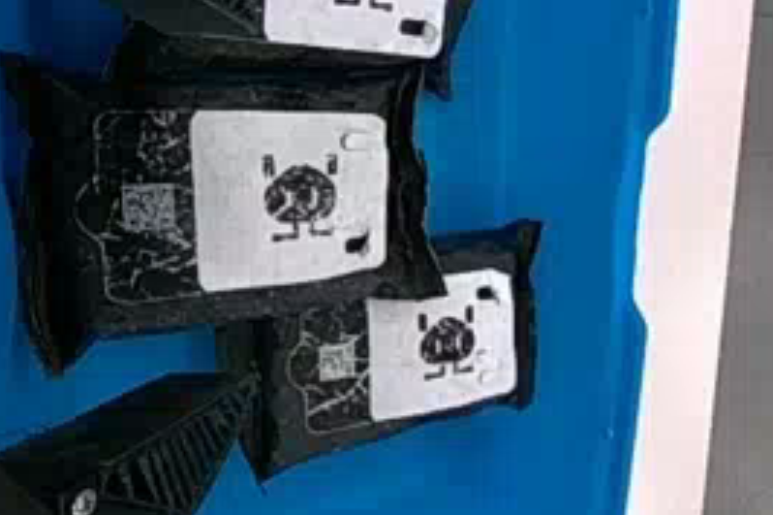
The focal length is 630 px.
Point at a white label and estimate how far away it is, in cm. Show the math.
Pixel: (289, 167)
Opposite edges: (196, 200), (385, 200)
Span in pixels = 385 - 196 = 189 px
Physical span ≈ 6.3 cm
Distance = focal length × physical span / span in pixels = 630 × 6.3 / 189 = 21.0 cm
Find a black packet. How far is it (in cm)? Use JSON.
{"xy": [222, 199], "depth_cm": 19.3}
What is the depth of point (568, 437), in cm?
28.8
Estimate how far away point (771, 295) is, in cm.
207.7
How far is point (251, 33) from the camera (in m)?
0.184
